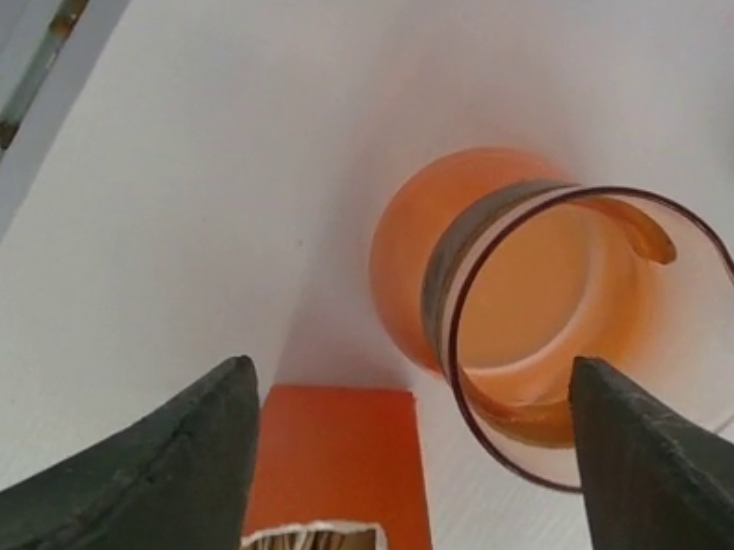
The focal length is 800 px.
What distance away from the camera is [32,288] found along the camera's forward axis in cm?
29.7

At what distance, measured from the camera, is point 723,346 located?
0.20 metres

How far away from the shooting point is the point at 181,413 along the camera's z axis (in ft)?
0.37

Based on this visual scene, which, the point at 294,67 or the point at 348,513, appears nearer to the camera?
the point at 348,513

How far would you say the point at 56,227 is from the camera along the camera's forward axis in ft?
0.97

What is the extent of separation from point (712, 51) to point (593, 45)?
1.88 inches

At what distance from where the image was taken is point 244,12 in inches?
11.27

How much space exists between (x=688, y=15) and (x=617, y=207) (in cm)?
13.5

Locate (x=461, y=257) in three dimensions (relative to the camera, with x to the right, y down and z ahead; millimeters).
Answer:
(24, -4, 200)

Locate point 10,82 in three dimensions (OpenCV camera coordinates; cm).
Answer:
(-13.3, -7.2, 30.8)

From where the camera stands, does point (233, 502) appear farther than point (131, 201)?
No

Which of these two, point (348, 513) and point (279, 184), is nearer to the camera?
point (348, 513)

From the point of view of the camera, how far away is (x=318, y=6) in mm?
287

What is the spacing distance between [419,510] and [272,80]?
0.529ft

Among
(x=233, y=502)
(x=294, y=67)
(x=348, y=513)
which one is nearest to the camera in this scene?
(x=233, y=502)

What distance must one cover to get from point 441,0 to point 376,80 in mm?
37

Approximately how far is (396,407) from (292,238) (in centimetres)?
7.3

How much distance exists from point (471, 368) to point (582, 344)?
45 millimetres

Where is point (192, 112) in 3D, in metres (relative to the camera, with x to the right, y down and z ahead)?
(-0.062, -0.058, 0.290)

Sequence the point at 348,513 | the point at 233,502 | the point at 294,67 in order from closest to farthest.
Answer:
the point at 233,502 < the point at 348,513 < the point at 294,67

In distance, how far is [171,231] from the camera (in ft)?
0.97

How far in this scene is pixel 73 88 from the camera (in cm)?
29.2

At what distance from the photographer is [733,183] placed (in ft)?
1.01
